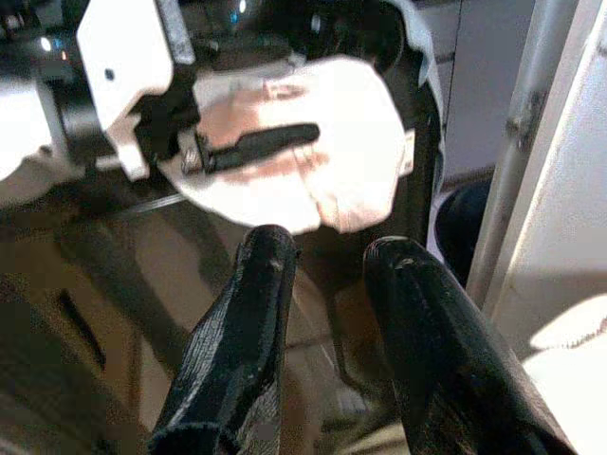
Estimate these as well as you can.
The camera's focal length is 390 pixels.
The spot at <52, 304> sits 38 centimeters from the camera.
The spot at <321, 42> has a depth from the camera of 44 centimeters.
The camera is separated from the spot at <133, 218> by 33 centimeters.
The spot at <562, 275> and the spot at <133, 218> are 38 centimeters apart.
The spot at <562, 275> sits 34 centimeters from the camera.
